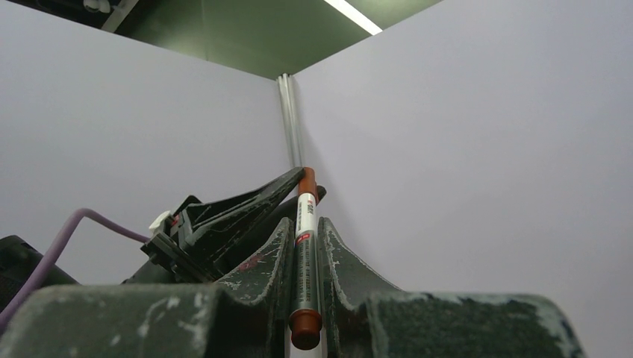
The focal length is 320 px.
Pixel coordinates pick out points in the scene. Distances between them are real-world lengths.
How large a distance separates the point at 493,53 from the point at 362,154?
0.357 m

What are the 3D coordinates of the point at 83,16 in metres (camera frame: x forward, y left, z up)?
(2.222, 1.624, 1.153)

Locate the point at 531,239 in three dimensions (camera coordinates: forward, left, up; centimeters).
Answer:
(58.7, -39.5, -10.6)

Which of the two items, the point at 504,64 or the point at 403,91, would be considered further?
the point at 403,91

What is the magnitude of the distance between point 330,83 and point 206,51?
5.365 feet

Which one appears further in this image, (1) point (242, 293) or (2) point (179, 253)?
(2) point (179, 253)

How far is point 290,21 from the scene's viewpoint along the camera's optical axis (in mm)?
2245

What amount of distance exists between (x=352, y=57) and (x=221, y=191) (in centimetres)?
48.8

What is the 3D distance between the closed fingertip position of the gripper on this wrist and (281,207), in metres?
0.071

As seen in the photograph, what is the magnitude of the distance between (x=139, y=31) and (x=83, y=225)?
90.56 inches

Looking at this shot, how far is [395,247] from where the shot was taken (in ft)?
2.512

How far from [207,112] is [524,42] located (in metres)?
0.697

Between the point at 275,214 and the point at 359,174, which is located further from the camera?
the point at 359,174

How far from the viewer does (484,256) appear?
0.638m

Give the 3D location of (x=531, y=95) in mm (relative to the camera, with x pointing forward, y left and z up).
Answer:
(594, -399, 160)

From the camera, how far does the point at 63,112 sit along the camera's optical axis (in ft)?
1.878

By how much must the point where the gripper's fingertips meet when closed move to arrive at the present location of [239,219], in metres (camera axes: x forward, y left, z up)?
(0.048, 0.043, -0.003)

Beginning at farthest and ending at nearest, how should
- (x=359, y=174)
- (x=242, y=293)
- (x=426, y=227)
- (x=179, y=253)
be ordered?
(x=359, y=174) → (x=426, y=227) → (x=179, y=253) → (x=242, y=293)

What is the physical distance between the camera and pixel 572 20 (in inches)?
21.93

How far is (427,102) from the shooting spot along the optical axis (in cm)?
72.6

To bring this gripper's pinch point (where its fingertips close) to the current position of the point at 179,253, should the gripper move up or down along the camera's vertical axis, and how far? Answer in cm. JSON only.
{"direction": "down", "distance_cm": 2.2}

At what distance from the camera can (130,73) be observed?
0.681 m

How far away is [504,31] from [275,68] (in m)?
1.869

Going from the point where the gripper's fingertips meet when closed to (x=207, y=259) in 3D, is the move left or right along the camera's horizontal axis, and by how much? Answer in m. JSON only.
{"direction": "left", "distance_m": 0.062}

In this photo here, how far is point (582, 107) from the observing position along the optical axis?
0.544 m

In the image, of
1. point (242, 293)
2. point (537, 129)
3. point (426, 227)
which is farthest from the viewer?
point (426, 227)

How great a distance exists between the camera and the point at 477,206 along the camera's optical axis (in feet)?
2.133
